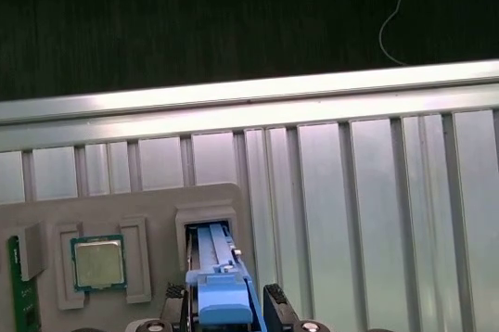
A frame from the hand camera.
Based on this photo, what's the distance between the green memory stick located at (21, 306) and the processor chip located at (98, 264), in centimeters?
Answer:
5.6 cm
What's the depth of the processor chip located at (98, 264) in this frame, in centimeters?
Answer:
25.0 cm
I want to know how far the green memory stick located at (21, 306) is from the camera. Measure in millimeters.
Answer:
242 mm
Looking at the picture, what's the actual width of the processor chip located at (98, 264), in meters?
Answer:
0.035 m
